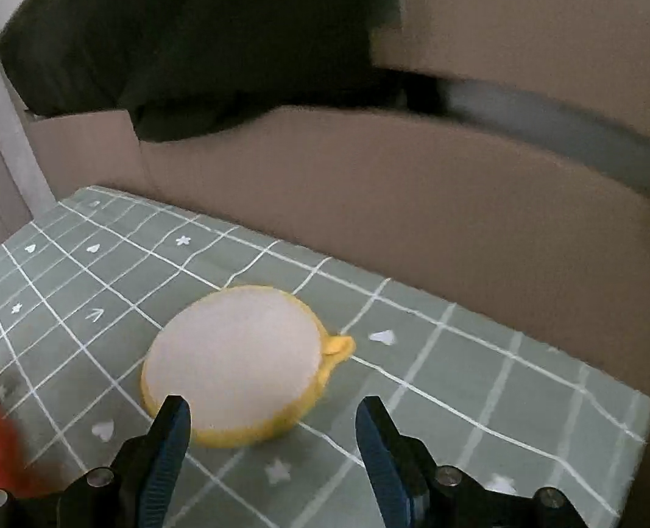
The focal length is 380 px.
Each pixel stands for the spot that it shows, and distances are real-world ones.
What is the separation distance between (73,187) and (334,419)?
0.62 meters

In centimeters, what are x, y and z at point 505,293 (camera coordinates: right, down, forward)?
(10.9, 1.5, 20.6)

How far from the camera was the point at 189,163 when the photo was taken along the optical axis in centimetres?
31.3

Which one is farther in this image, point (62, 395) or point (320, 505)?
point (62, 395)

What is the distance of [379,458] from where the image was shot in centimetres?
8.8

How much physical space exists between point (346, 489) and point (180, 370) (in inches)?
4.31

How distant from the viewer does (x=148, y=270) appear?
0.910 feet

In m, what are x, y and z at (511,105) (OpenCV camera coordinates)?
(0.094, -0.079, 0.157)

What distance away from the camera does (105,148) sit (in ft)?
1.29

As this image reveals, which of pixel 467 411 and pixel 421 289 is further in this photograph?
pixel 421 289

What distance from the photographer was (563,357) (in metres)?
0.19

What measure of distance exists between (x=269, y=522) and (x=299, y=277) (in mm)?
160

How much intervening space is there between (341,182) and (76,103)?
36.8cm

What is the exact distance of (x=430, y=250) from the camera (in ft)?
0.74

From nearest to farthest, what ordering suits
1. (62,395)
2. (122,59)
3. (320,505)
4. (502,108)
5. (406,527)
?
(406,527) → (320,505) → (502,108) → (62,395) → (122,59)

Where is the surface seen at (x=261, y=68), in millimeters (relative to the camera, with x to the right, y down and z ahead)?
(-33, -115, 196)

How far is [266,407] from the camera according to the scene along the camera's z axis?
0.559ft

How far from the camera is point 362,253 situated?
0.849 feet

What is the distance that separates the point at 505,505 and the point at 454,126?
0.550 feet

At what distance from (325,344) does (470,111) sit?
0.15m

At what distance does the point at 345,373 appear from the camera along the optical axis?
0.20 meters

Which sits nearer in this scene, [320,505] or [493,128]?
[320,505]

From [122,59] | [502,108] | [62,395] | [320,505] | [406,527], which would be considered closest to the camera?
[406,527]
